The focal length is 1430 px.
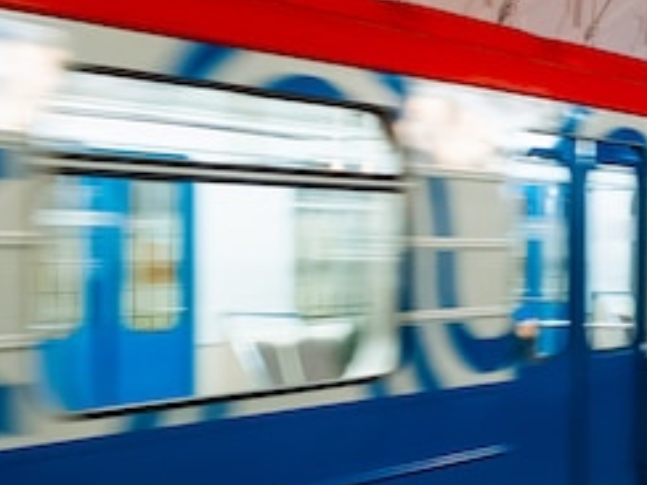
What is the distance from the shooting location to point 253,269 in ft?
14.7

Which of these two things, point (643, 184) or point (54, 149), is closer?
point (54, 149)

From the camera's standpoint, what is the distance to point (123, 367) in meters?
4.00

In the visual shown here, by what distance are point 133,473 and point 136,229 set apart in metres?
0.71

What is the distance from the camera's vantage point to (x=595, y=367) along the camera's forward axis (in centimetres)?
577

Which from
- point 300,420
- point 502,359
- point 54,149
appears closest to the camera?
point 54,149

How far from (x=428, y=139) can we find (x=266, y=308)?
0.85 meters

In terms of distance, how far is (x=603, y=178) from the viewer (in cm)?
589

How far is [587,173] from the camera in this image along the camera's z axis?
5734 mm

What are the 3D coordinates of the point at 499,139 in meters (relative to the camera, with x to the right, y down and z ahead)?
(0.64, -0.38, 5.21)

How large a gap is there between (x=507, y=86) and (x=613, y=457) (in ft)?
5.54

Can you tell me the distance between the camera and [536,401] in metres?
5.41

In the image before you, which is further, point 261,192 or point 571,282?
point 571,282

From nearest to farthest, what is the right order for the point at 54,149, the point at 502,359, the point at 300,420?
the point at 54,149 → the point at 300,420 → the point at 502,359

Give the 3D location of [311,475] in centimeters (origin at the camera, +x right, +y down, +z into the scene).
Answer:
(-4, 71, 434)

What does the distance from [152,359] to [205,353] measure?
233 millimetres

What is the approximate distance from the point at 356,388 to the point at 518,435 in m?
1.05

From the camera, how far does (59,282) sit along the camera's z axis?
3734mm

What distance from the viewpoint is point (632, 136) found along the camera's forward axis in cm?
601

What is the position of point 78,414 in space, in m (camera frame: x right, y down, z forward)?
(-0.61, 0.43, 3.66)

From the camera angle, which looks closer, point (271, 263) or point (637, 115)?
point (271, 263)

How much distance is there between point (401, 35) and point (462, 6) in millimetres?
1973

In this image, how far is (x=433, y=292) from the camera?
4.84 metres
